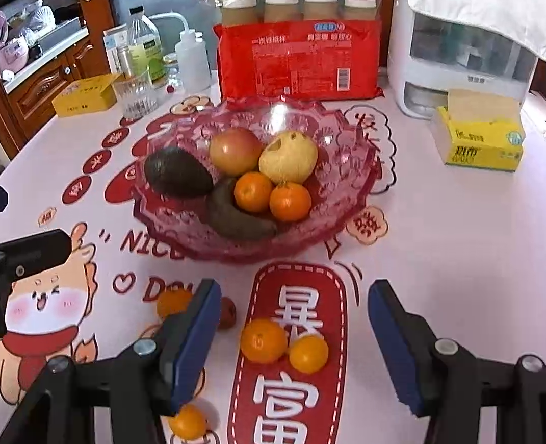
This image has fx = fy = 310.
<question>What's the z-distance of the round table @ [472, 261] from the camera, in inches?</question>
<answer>The round table @ [472, 261] lies at roughly 11.9 inches from the camera.</answer>
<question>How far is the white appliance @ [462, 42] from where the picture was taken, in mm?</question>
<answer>The white appliance @ [462, 42] has a depth from the camera of 352 millimetres.</answer>
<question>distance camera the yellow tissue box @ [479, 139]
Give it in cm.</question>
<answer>Along the camera's viewing axis, the yellow tissue box @ [479, 139] is 36.0 centimetres out.</answer>
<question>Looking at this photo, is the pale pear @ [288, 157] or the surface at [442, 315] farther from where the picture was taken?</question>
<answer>Of the pale pear @ [288, 157] and the surface at [442, 315], the more remote from the camera is the pale pear @ [288, 157].</answer>
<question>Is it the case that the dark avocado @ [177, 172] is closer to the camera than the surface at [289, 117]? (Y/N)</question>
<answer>Y</answer>
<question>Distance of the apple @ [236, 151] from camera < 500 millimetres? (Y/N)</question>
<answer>Y</answer>
